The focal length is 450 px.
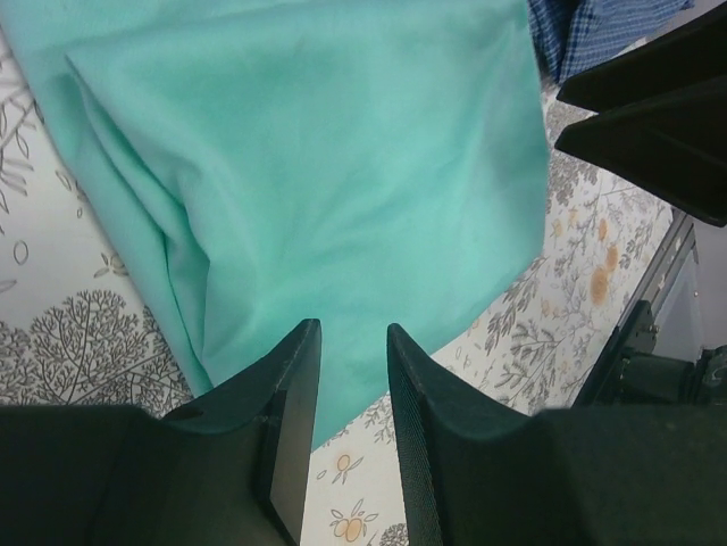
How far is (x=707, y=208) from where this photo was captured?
7.81 inches

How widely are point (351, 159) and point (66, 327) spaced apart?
12.7 centimetres

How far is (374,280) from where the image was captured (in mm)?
202

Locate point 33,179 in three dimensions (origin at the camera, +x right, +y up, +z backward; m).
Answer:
(-0.107, 0.033, -0.147)

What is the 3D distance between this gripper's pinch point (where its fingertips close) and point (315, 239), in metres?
0.057

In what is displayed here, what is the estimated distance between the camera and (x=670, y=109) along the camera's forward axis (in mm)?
183

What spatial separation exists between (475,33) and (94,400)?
0.241 meters

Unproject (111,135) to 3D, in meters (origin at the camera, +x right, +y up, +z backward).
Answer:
(-0.078, 0.045, -0.142)

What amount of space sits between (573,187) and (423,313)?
10.24 inches

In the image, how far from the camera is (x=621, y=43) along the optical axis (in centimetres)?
36.4

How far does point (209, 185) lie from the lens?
0.153m

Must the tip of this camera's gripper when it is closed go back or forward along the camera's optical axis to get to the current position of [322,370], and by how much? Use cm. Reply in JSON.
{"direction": "forward", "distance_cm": 3.5}

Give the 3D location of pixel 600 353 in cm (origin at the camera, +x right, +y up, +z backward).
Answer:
(25.2, -7.8, -45.3)

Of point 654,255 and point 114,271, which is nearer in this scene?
point 114,271

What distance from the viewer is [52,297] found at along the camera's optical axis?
15.2cm

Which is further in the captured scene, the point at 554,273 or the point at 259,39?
the point at 554,273

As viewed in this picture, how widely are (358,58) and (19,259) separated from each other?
14.7 centimetres

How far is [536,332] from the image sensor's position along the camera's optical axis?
365 millimetres

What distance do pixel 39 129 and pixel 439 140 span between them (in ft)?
0.551

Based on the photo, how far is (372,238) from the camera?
0.203m

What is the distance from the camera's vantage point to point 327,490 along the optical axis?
0.234 meters

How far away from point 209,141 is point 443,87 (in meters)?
0.126

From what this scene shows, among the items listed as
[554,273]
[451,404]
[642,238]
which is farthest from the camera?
[642,238]

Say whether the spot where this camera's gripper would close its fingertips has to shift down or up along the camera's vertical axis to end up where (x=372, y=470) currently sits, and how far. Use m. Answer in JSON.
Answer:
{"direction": "down", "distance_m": 0.092}

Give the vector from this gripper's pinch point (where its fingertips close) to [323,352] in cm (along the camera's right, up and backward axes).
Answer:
(-1.2, -1.3, -3.6)

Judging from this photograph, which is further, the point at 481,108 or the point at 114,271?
the point at 481,108

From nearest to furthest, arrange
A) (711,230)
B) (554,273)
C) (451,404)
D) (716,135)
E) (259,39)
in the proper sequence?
(451,404) → (259,39) → (716,135) → (554,273) → (711,230)
